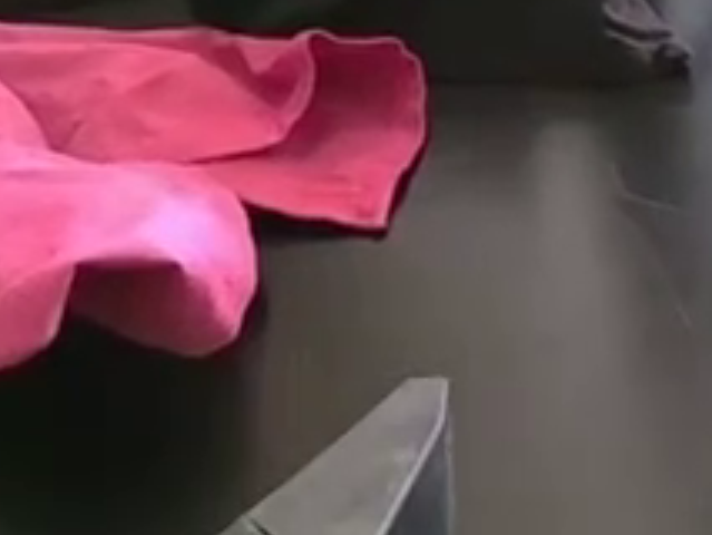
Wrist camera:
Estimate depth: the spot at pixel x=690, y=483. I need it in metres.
It's 0.226 metres away.

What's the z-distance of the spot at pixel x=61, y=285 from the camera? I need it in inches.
9.5 inches or so.

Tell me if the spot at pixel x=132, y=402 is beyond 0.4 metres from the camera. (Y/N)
N.

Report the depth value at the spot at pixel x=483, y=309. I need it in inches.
Roughly 11.2 inches.

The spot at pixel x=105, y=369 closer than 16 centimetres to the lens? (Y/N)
N.

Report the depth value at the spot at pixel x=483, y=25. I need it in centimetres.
The depth is 37.2 centimetres.

